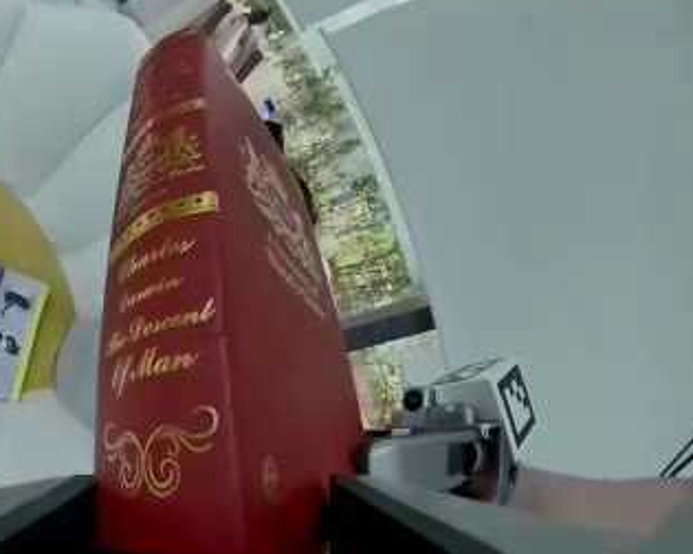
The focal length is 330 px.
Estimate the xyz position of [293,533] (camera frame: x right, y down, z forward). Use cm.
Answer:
(-0.9, 6.4, 7.0)

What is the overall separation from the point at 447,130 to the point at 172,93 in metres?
0.889

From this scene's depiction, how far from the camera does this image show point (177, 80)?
11.0 centimetres

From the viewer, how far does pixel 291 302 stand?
111 millimetres

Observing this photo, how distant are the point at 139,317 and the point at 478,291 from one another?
98.0 centimetres

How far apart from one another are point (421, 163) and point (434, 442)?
2.657 feet

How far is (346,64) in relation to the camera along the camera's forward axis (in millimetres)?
843

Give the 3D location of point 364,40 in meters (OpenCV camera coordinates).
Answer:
(0.085, -0.612, 0.830)

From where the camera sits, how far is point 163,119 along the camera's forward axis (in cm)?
10.1

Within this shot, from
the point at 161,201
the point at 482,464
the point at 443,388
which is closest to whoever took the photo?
the point at 161,201

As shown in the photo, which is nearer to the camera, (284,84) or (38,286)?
(38,286)

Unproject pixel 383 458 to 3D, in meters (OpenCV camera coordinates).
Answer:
(0.026, 0.098, 0.175)

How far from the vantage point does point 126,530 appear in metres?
0.050

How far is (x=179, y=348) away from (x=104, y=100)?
1.811 feet

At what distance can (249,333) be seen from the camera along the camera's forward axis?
0.264 feet

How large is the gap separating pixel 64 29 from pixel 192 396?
0.615 m

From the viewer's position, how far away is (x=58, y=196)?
39.8cm

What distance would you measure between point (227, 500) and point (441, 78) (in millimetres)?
1007

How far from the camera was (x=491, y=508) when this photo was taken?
6.3 centimetres

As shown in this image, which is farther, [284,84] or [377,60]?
[284,84]

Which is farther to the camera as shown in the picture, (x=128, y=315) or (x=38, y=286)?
(x=38, y=286)

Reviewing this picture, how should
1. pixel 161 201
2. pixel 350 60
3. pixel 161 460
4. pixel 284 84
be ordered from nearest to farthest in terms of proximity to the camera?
pixel 161 460
pixel 161 201
pixel 350 60
pixel 284 84

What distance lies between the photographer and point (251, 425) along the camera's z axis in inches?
2.69
